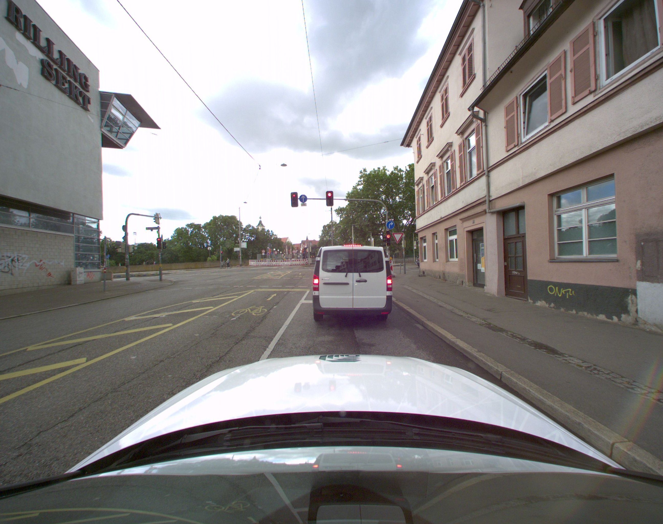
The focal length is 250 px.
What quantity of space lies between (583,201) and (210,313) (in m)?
10.1

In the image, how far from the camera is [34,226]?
14099 mm

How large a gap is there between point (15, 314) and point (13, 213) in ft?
29.7

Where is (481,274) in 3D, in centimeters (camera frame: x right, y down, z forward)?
(669, 61, 1139)

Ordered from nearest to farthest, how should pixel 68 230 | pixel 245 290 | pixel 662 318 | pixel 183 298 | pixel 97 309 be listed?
pixel 662 318
pixel 97 309
pixel 183 298
pixel 245 290
pixel 68 230

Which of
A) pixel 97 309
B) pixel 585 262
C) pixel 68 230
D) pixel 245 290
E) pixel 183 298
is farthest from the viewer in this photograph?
pixel 68 230

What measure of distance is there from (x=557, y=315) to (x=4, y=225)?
23363 mm

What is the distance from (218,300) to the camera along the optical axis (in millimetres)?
9189

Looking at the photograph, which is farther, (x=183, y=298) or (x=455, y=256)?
(x=455, y=256)

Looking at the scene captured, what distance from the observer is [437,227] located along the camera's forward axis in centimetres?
1497

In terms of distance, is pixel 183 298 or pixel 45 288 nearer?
pixel 183 298

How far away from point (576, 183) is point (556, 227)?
123cm

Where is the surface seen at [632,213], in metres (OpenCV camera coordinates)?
(5.87, -0.93, 4.91)

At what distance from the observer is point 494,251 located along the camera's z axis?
9.15 m

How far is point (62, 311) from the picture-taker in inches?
339

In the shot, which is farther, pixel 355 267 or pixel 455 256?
pixel 455 256

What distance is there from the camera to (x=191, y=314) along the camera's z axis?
7.10 meters

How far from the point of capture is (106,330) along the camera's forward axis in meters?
5.54

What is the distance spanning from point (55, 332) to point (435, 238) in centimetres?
1671

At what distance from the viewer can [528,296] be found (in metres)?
7.72

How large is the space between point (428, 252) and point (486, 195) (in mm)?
8027

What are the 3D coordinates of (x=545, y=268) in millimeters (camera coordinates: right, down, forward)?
(5895, 214, 6983)

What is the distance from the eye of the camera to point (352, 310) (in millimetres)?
5468
